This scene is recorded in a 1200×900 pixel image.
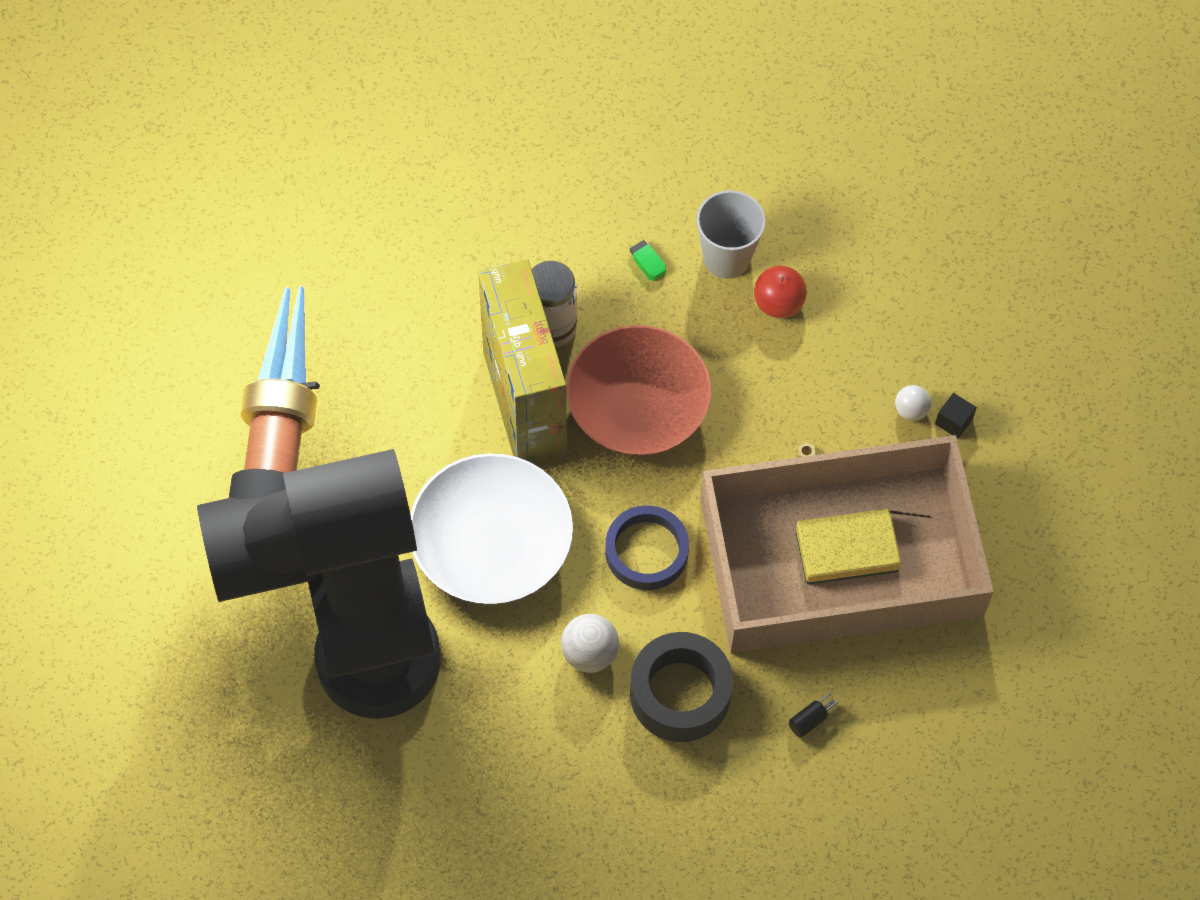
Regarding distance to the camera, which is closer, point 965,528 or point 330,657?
point 330,657

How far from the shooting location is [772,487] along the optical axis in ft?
10.226

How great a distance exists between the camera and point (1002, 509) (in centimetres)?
312.8

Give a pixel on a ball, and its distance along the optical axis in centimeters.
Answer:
[590,643], 298.0 centimeters

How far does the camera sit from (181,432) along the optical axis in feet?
10.365

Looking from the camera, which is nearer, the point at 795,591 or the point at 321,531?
the point at 321,531

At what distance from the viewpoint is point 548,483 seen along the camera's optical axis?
10.129 ft

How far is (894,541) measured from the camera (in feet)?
10.094

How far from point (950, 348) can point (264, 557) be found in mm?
911

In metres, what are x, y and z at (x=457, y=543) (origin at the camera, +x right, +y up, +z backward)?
(-0.167, -0.110, -3.097)

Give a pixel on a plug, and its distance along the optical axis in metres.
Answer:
(648,260), 3.248 metres

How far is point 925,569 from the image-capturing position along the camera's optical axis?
309.0 centimetres

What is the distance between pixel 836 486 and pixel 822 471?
45 millimetres

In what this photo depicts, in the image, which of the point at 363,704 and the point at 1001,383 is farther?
the point at 1001,383

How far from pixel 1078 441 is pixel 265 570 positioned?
0.997 m

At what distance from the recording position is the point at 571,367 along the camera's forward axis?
3.146 meters

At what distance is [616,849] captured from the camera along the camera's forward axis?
9.660 ft

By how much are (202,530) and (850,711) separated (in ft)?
2.510

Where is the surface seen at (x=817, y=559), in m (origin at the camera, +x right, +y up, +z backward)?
(0.253, -0.127, -3.066)
